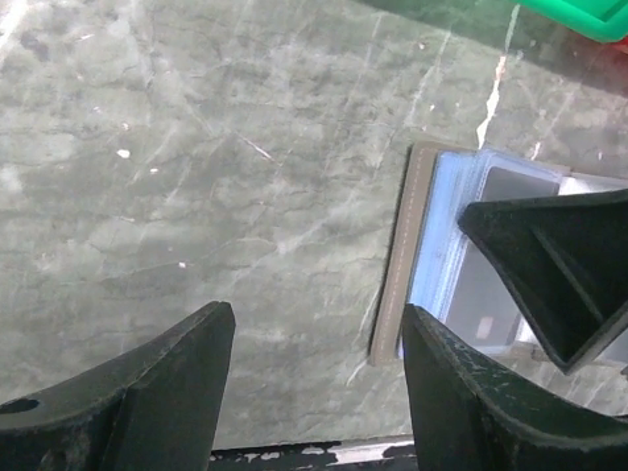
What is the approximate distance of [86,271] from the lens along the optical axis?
0.593 feet

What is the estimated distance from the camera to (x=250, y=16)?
182 millimetres

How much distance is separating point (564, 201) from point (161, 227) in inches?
5.68

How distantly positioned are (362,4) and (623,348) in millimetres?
241

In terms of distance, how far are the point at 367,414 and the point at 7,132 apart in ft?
0.628

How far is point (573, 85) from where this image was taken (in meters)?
0.250

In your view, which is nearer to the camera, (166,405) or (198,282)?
(166,405)

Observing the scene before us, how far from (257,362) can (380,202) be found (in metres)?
0.085

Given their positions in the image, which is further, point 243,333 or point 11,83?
point 243,333

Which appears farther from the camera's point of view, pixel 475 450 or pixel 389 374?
pixel 389 374

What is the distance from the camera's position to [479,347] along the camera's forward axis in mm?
259

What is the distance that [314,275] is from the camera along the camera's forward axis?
0.218m

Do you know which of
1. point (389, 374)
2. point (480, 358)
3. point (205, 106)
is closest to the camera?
point (480, 358)

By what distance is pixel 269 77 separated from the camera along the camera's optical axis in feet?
0.622

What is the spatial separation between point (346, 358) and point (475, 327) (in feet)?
0.226

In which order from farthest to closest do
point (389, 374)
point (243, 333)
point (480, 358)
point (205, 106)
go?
point (389, 374), point (243, 333), point (205, 106), point (480, 358)

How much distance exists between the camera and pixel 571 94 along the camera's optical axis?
251 mm

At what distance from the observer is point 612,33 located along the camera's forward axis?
20.7 cm

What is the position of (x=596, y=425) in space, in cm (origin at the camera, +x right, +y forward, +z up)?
(3.9, 6.8, -2.6)

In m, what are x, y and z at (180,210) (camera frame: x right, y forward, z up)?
(-0.048, 0.188, 0.009)

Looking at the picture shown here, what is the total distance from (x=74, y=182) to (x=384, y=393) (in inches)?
6.60

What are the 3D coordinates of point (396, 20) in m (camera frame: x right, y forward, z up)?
(0.032, 0.204, 0.084)

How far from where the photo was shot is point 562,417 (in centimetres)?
7.2
